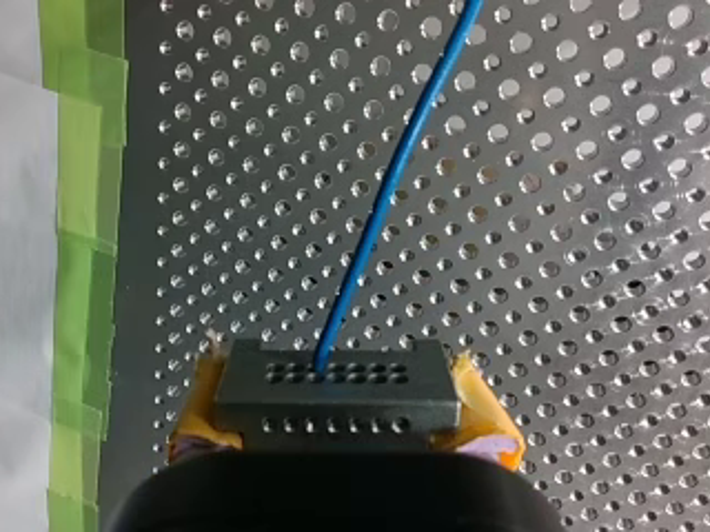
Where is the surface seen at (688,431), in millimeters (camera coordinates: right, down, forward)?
(174, 86, 355)

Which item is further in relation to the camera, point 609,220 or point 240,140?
point 240,140

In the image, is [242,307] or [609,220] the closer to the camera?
[609,220]

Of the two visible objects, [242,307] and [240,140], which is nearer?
[240,140]

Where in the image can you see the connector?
(338, 389)

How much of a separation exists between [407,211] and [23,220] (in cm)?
23.9

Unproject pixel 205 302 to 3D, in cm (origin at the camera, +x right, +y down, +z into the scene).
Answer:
(-8.9, 2.2, 39.3)

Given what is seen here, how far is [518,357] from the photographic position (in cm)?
35.9

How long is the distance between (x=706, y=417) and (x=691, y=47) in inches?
7.21

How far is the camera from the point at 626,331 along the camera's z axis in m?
0.34

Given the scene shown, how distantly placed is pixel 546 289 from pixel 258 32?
19.1cm

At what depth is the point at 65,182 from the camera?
38.5 cm

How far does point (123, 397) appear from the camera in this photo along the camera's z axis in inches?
17.26

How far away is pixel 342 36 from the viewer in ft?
1.04

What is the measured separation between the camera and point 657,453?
0.36 meters

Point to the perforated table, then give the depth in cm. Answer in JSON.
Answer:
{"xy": [633, 222], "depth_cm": 31.9}

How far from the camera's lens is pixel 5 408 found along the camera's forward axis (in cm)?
47.7

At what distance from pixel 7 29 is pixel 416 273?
256 mm

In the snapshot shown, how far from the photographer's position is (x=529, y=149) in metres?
0.32

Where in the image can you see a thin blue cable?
(387, 187)
